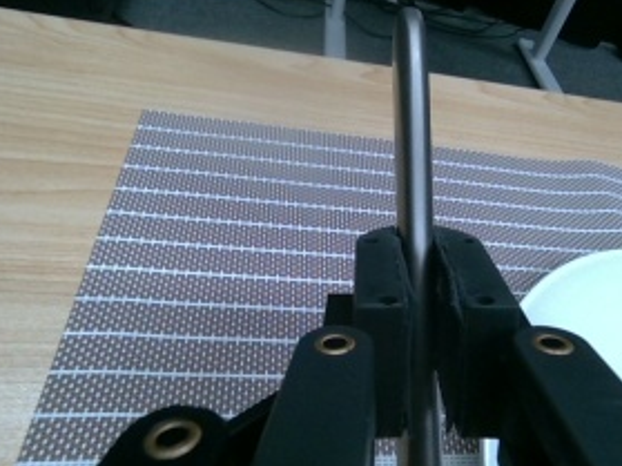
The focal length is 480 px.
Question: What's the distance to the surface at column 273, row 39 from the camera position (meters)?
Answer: 1.502

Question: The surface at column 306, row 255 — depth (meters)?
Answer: 0.189

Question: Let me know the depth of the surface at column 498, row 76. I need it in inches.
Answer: 61.3

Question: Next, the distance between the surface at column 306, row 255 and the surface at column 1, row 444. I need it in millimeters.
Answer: 108

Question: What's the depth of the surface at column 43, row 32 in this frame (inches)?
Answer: 10.2

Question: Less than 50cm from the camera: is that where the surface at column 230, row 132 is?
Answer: yes

